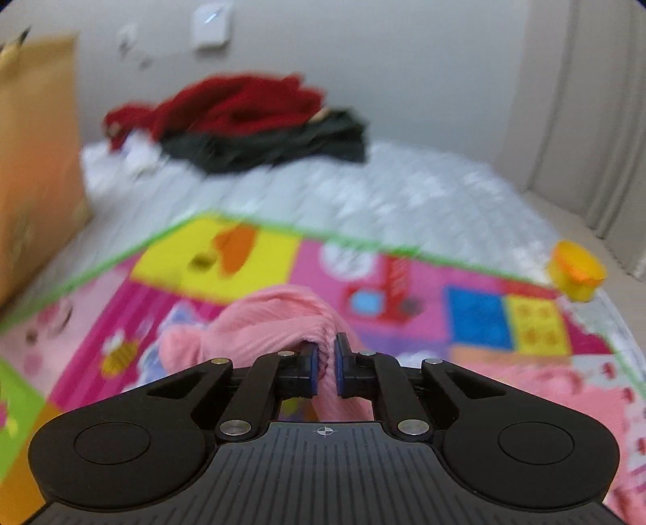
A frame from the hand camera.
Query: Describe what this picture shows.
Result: A black gripper is over pink fabric on a colourful play mat spread on a white quilted surface, with red and dark cloth piled near the wall, a tan bag-like object on the left and a small yellow container on the right.
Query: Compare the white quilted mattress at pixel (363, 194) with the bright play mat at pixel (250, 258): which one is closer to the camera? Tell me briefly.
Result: The bright play mat is closest.
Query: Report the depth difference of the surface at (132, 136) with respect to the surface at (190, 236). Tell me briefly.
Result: The gap is 25.9 cm.
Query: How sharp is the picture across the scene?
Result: The gripper is fairly sharp, while the mat and the background look soft and blurry.
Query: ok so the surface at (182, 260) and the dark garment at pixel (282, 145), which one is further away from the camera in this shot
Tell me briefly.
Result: The dark garment at pixel (282, 145), by depth.
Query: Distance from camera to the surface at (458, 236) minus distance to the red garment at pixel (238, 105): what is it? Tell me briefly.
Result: -15.2 cm.
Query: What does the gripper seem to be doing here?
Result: It seems to be picking up or moving a piece of pink fabric on a colourful mat.
